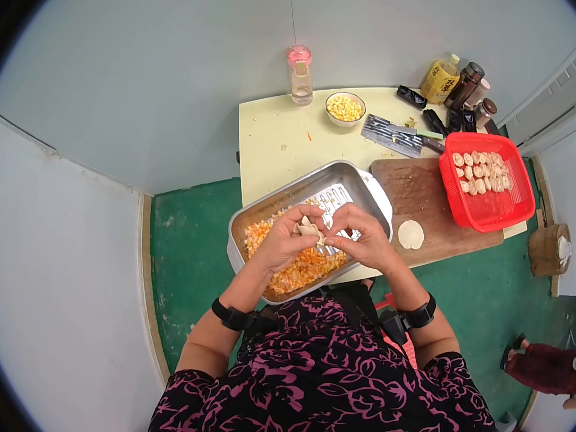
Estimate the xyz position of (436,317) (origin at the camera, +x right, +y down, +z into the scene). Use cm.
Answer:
(24.1, 16.9, 27.5)

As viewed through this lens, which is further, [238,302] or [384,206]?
[384,206]

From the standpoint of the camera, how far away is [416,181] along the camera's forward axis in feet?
1.72

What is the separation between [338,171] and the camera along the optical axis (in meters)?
0.55

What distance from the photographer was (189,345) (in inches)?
11.43

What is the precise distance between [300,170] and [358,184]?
0.16 meters

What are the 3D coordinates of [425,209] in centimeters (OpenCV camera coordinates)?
(36.1, -1.8, 50.6)

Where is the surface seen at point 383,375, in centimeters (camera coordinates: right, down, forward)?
(9.8, 17.2, 17.5)

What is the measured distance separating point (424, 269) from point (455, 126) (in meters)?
0.92

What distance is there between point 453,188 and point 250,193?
1.761 feet

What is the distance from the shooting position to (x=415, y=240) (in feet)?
1.62

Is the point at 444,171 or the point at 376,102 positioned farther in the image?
the point at 376,102

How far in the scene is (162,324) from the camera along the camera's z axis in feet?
4.00

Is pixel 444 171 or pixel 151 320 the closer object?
pixel 444 171

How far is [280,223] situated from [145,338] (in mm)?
1404

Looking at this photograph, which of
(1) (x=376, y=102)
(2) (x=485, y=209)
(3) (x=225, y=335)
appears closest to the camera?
(3) (x=225, y=335)

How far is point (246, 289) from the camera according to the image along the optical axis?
325 mm

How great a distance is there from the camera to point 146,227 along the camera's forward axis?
4.113 feet

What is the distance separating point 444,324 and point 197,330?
0.41m

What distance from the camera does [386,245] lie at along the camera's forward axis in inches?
11.24

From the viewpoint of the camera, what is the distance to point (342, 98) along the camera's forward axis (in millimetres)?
571

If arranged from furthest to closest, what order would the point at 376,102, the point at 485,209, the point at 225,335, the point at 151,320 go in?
1. the point at 151,320
2. the point at 376,102
3. the point at 485,209
4. the point at 225,335

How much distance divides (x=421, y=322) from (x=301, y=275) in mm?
292
